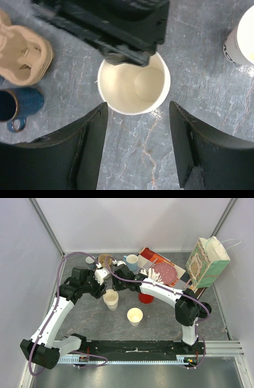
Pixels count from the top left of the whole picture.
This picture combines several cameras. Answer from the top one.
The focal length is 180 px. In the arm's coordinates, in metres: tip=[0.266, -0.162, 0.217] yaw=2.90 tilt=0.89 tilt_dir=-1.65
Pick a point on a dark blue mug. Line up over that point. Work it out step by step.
Dark blue mug: at (9, 105)
Spot straight below the gripper: (159, 91)
Error right in the picture ≈ -0.297 m
Error up in the picture ≈ -0.029 m
Picture right, in the arm's axes = (cos(yaw), sin(yaw)) = (cos(2.90), sin(2.90)) = (-0.971, 0.239)
Picture up, in the arm's axes = (-sin(yaw), cos(yaw)) = (-0.239, -0.971)
Move = error right × picture right + error up × picture up = -0.297 × (-0.971, 0.239) + (-0.029) × (-0.239, -0.971) = (0.295, -0.043) m
New position = tip + move = (0.266, -0.162) + (0.295, -0.043) = (0.561, -0.205) m
Distance to move = √(0.295² + (-0.043)²) = 0.298 m
Lined up before moving (within 0.02 m)? 0.298 ≥ 0.02, so no
